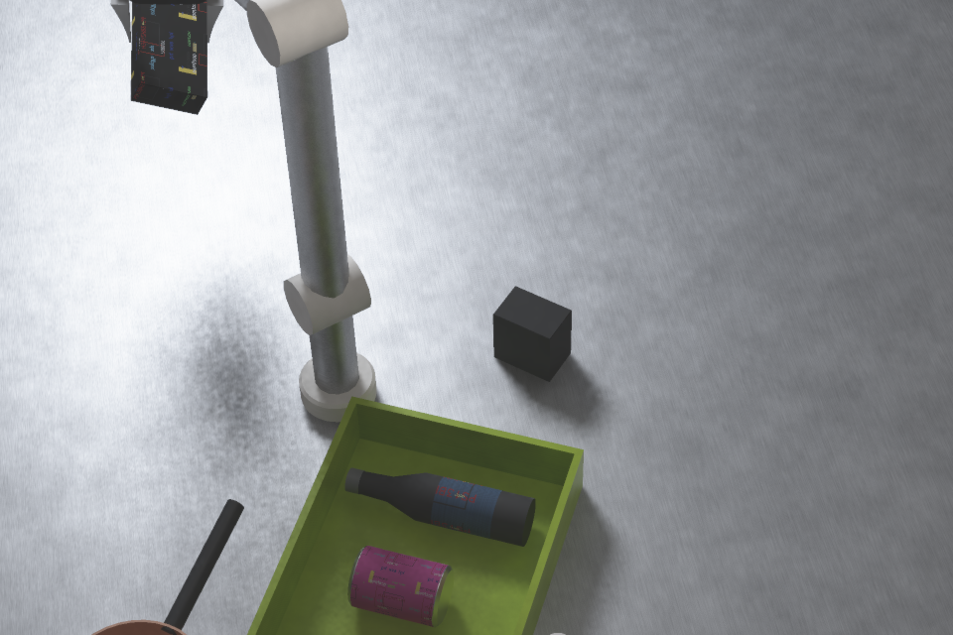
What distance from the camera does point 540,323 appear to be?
2.54 meters

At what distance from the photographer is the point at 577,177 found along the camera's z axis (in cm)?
282.8

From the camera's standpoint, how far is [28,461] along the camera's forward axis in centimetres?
251.8

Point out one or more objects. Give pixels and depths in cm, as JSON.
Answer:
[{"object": "box", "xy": [532, 333], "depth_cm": 253.0}]

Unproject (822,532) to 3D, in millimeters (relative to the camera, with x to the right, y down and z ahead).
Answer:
(422, 262, 2423)

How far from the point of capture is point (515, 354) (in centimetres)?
258.2

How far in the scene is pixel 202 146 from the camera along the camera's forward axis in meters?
2.88

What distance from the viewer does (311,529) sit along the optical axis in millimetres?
2393

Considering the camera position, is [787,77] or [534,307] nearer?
[534,307]

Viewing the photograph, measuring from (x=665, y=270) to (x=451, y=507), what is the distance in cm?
52.0

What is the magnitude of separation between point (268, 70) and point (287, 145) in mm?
802

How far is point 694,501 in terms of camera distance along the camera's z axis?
2.46 m

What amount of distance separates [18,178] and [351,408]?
705 mm

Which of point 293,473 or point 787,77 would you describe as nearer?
point 293,473

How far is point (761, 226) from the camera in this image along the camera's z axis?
108.58 inches

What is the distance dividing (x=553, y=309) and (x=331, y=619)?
499 mm

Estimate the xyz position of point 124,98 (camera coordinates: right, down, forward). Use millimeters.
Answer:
(-524, -326, 2954)

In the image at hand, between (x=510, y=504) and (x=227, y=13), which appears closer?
(x=510, y=504)
